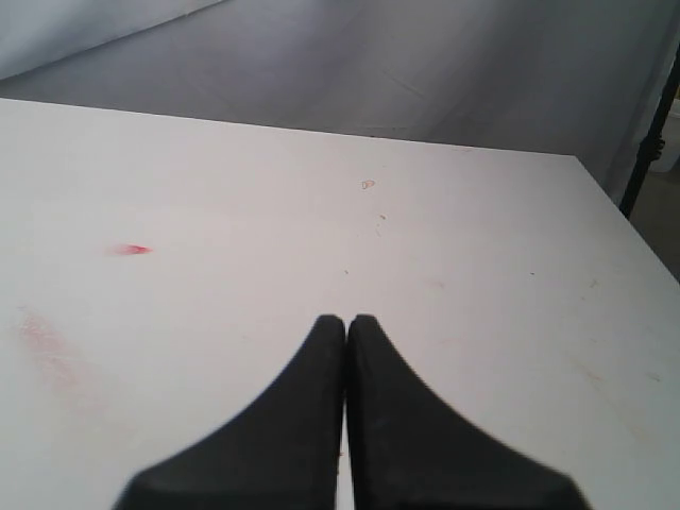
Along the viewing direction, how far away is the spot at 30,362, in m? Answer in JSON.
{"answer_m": 0.331}
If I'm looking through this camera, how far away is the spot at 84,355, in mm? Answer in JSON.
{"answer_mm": 340}
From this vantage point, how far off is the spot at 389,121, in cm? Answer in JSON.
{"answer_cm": 98.8}
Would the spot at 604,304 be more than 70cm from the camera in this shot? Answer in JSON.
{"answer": false}
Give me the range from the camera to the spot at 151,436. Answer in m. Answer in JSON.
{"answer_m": 0.298}
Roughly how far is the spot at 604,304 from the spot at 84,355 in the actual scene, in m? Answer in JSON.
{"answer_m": 0.401}
